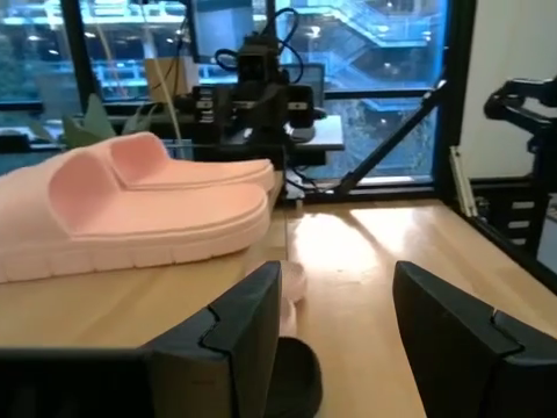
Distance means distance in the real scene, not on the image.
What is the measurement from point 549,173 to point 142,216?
80.6cm

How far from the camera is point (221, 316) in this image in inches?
2.85

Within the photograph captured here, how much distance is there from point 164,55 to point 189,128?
27.7cm

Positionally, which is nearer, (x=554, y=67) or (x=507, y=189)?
(x=507, y=189)

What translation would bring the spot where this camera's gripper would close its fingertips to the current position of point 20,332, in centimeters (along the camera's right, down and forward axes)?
(-14.8, 4.2, 8.8)

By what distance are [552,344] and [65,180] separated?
10.74 inches

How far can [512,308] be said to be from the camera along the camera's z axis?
1.342ft

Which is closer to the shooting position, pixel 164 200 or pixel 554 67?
pixel 164 200

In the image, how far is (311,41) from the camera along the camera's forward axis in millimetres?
3050

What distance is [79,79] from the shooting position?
3.543 ft

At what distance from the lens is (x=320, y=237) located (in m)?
0.615

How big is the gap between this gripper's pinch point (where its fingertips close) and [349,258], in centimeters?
44.8

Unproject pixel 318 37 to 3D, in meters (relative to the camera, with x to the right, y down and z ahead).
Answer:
(0.329, -1.391, 3.041)

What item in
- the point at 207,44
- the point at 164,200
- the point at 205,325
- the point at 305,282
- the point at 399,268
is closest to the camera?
the point at 205,325

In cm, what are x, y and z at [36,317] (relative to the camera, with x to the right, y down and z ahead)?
(-12.8, 5.8, 20.8)

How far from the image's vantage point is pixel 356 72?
10.214ft

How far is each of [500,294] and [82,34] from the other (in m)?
1.155

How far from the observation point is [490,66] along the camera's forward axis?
8.751 feet

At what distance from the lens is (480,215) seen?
772 millimetres

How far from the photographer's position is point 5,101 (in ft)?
9.706

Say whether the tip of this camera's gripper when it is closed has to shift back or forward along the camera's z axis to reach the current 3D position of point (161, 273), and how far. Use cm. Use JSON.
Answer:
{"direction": "forward", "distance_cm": 13.6}

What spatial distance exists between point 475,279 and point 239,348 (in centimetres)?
49.2

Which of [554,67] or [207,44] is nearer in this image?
[207,44]

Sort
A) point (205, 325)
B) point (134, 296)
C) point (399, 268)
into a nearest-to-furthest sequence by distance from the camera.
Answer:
point (205, 325) < point (399, 268) < point (134, 296)

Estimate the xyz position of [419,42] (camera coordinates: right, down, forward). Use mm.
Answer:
(1169, -1380, 3031)

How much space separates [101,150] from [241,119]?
0.300 meters

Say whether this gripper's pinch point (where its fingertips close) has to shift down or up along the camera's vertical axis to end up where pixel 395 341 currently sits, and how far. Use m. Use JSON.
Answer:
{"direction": "down", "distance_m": 0.114}
